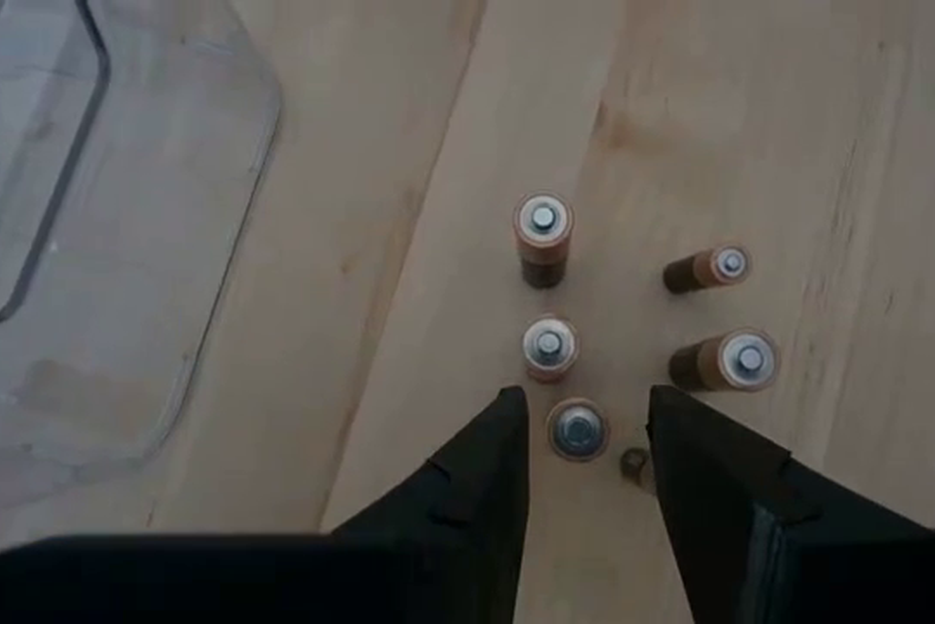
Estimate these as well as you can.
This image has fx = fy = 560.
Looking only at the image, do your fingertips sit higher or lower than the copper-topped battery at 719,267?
Lower
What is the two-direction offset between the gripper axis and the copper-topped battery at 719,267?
3.4 cm to the right, 2.1 cm up
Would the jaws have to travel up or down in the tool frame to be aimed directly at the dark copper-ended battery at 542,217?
Up
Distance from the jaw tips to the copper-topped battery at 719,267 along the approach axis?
3.1 cm
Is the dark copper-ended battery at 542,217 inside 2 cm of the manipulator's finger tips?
No
